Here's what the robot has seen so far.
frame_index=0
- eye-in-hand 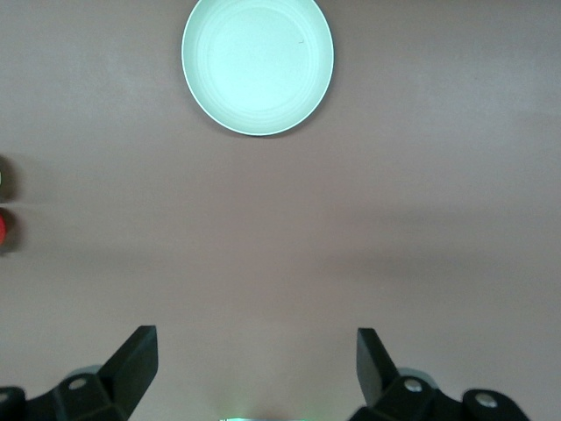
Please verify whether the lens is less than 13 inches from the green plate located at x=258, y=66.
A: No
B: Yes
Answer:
A
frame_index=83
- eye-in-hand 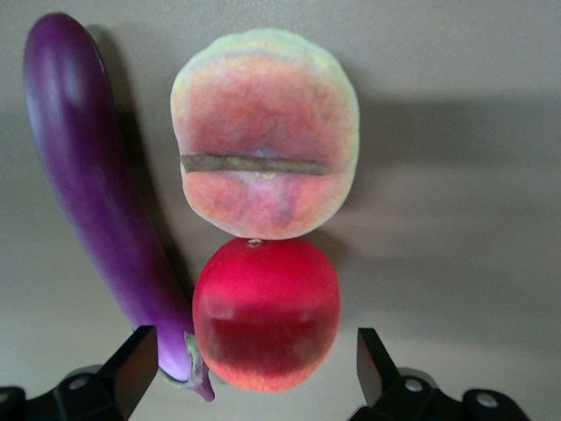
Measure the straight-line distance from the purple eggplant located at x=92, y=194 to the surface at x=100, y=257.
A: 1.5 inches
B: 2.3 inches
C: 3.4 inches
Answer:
A
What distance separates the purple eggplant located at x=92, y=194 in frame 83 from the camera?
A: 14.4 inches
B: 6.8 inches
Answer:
B
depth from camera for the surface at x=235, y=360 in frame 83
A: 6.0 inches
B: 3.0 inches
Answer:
A
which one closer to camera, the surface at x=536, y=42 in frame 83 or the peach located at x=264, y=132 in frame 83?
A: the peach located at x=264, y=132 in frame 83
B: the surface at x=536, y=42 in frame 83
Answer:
A
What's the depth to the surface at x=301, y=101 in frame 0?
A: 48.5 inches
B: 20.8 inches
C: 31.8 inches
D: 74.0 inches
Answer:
B
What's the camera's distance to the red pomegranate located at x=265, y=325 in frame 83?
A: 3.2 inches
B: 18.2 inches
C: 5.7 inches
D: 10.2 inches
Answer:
C
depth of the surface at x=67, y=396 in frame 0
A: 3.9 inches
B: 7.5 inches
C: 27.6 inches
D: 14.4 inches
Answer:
A
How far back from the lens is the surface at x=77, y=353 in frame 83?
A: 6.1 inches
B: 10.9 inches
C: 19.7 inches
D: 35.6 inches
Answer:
B
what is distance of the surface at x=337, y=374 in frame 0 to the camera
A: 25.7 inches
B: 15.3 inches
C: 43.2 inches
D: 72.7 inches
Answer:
A
